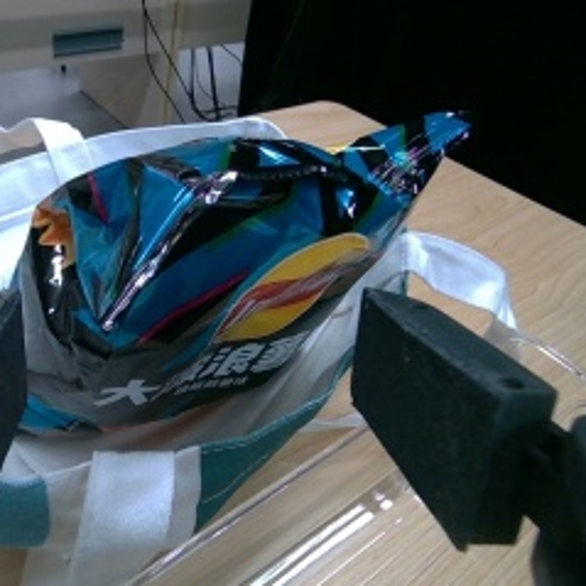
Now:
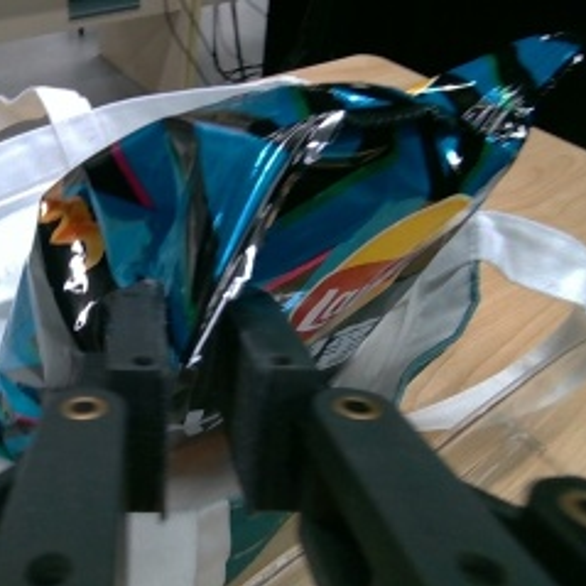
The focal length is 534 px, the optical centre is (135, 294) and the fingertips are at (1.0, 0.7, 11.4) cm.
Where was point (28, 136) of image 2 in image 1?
[26, 160]
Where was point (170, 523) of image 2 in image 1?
[150, 459]
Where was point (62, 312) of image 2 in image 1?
[42, 301]
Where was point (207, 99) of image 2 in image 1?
[186, 135]
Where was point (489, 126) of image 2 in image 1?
[390, 181]
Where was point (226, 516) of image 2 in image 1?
[198, 459]
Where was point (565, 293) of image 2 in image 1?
[478, 300]
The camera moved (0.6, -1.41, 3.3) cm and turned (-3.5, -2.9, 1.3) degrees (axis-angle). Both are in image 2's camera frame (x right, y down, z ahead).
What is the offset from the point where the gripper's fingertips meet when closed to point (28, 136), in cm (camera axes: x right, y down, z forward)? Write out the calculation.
Same point in image 1: (26, 160)
Lens distortion: small
Without the rotation = (26, 160) rotated by (3.5, 2.9, -1.3) degrees = (49, 128)
Parallax in x = 49 - 28 = 21 px
Pixels from centre = 49 - 135 = -86 px
Depth = (focal length * move right - pixels from centre * move ahead) / parallax = (534 * 0.6 - (-86) * 3.3) / 21 = (320.4 - (-283.8)) / 21 = 604.2 / 21 = 28.8 cm
Right of the camera = (x - centre x) * depth / focal length = (28 - 135) * 28.8 / 534 = -5.8 cm
Down from the camera = (y - centre y) * depth / focal length = (136 - 294) * 28.8 / 534 = -8.5 cm
Offset = (right, down, depth) - fingertips = (-5.8, -8.5, 28.8) - (1.0, 0.7, 11.4) = (-6.8, -9.2, 17.4) cm
Would the fingertips close on that exact spot? no
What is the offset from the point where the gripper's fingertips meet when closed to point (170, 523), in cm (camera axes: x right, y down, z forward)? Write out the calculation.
Same point in image 1: (150, 459)
Lens distortion: small
Without the rotation = (150, 459) rotated by (3.5, 2.9, -1.3) degrees = (180, 424)
Parallax in y = 424 - 523 = -99 px
Pixels from centre = 424 - 294 = 130 px
Depth = (focal length * move down - pixels from centre * move ahead) / parallax = (534 * (-1.41) - 130 * 3.3) / (-99) = (-752.94 - 429) / (-99) = -1181.94 / (-99) = 11.9 cm
Right of the camera = (x - centre x) * depth / focal length = (170 - 135) * 11.9 / 534 = 0.8 cm
Down from the camera = (y - centre y) * depth / focal length = (523 - 294) * 11.9 / 534 = 5.1 cm
Offset = (right, down, depth) - fingertips = (0.8, 5.1, 11.9) - (1.0, 0.7, 11.4) = (-0.2, 4.4, 0.5) cm
Would the fingertips close on that exact spot? no
